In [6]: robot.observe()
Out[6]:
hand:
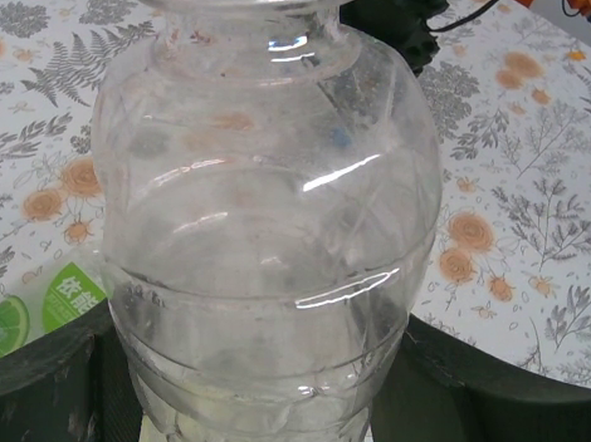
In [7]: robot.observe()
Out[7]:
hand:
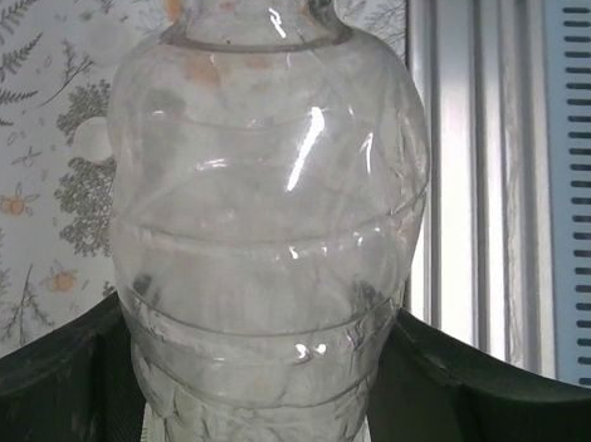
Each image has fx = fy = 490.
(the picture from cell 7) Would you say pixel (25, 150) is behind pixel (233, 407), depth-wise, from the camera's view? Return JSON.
{"value": true}

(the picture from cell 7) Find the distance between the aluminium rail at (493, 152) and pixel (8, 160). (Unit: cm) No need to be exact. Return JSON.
{"value_cm": 32}

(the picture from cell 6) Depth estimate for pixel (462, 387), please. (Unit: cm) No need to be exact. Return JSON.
{"value_cm": 7}

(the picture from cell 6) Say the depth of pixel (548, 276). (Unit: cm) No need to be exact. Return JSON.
{"value_cm": 43}

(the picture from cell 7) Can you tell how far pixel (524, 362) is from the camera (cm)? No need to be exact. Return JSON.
{"value_cm": 31}

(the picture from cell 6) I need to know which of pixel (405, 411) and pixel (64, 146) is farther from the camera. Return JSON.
{"value": "pixel (64, 146)"}

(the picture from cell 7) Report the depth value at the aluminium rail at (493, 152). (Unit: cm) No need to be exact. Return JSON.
{"value_cm": 33}

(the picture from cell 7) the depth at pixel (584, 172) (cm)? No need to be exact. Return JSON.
{"value_cm": 33}

